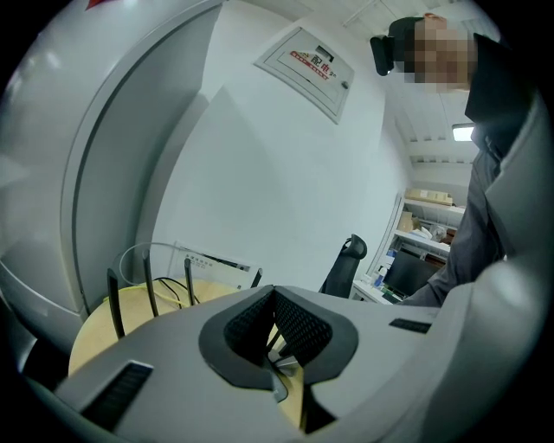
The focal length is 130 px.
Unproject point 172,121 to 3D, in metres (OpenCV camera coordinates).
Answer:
(-0.469, -0.452, 0.416)

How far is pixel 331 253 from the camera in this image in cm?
72.8

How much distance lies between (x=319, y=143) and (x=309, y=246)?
0.51m

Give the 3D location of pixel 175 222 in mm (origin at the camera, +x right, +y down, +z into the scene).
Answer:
(-360, 9, 402)

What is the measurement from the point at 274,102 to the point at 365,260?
5.747ft

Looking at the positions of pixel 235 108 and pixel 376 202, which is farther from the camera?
pixel 376 202

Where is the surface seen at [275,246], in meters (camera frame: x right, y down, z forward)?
(0.001, 0.116, 0.575)

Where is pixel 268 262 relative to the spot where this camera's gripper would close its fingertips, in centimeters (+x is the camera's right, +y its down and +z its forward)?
(-3.9, 14.1, 47.2)

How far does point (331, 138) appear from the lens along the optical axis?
555 millimetres

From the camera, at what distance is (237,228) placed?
495 millimetres

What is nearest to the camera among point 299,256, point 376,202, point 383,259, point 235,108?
point 235,108

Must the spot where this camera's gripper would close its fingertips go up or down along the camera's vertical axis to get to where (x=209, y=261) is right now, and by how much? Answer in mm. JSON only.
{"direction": "down", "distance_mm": 108}

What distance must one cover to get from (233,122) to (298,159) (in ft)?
0.97

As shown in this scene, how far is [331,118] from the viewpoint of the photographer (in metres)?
0.52

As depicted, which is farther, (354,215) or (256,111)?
(354,215)

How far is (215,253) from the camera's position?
0.48m

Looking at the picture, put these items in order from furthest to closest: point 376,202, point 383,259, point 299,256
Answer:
point 383,259
point 376,202
point 299,256

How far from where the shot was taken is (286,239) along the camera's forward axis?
0.59 meters

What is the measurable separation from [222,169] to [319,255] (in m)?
0.64

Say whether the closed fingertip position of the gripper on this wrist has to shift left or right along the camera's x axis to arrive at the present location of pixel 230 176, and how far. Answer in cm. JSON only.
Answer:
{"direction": "left", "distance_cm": 16.9}

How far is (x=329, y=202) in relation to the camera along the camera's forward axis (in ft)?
2.08

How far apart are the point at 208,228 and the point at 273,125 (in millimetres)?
476

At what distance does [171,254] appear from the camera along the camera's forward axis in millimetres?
415

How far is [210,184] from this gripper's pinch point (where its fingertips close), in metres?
0.43

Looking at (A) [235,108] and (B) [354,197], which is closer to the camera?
(A) [235,108]

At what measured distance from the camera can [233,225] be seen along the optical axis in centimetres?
48.5

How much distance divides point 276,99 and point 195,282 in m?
0.78
